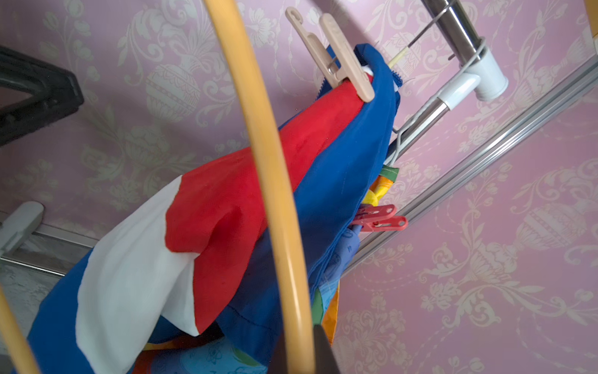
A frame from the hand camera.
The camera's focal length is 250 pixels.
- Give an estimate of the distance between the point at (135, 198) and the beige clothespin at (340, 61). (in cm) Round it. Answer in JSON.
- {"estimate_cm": 54}
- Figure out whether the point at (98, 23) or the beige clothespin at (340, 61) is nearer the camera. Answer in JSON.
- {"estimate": "beige clothespin at (340, 61)"}
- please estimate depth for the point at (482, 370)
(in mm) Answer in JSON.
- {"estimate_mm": 462}
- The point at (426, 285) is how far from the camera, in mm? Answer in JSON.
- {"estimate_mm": 603}
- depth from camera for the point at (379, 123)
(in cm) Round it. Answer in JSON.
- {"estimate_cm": 19}
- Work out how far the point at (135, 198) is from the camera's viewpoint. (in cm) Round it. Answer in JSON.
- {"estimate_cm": 54}
